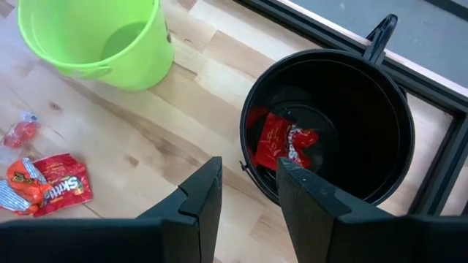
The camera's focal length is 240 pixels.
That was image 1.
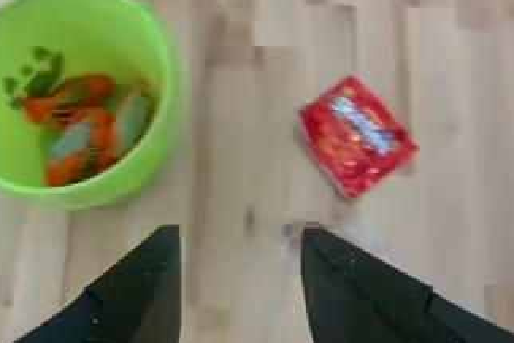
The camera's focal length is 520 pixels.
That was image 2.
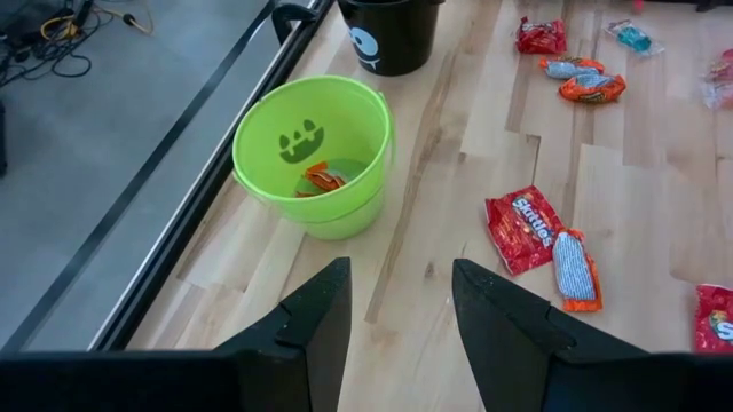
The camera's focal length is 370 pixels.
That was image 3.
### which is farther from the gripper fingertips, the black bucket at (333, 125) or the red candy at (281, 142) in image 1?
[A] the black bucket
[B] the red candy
[A]

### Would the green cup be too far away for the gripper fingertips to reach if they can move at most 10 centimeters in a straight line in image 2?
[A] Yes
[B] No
[A]

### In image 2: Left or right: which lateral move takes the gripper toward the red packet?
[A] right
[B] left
[A]

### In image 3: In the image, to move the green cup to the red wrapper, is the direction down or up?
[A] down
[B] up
[A]

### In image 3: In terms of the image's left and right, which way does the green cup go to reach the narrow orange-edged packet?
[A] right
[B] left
[A]

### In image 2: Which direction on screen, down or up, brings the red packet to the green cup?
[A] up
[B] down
[A]

